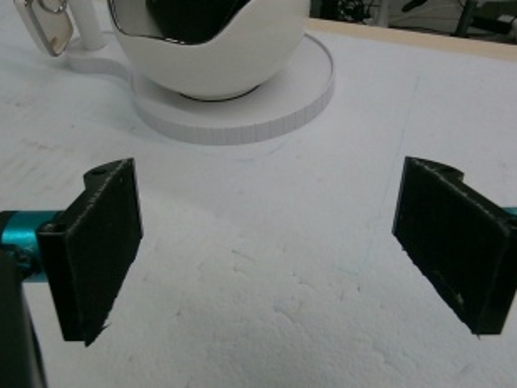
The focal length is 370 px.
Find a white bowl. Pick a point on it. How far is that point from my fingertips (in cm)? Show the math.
Where the fingertips would meet: pixel (267, 221), depth ≈ 11.2 cm
White bowl: pixel (216, 69), depth ≈ 22.0 cm
Forward = object depth - fingertip depth = 22.0 - 11.2 = 10.8 cm
Right of the fingertips ≈ -2.2 cm
Down from the fingertips ≈ -8.6 cm
Total distance = √(forward² + right² + down²) = √(10.8² + (-2.2)² + (-8.6)²) = 14.0 cm
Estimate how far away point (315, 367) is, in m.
0.15
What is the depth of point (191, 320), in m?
0.17
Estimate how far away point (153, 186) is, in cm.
23.0
